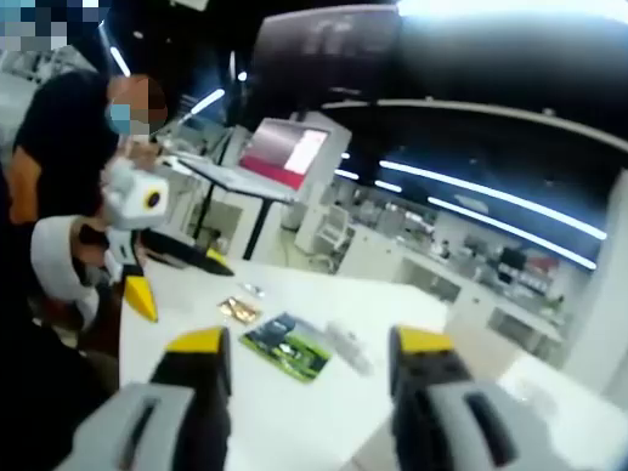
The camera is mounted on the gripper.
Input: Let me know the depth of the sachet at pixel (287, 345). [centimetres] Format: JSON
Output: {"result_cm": 35.0}
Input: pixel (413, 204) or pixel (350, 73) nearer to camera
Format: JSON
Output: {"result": "pixel (350, 73)"}
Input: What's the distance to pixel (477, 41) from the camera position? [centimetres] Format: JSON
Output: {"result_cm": 137.9}
